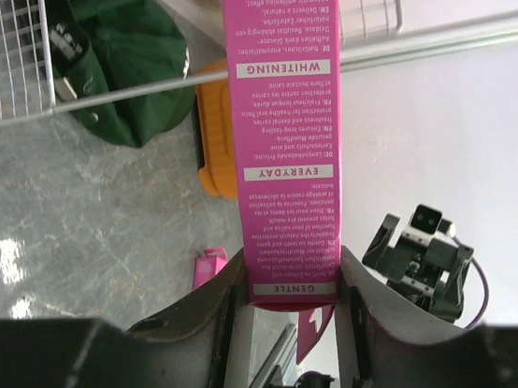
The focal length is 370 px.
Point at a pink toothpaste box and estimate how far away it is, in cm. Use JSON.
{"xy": [281, 22], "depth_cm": 10.3}
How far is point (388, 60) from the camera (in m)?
0.963
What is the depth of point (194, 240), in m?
0.586
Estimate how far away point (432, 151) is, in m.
0.975
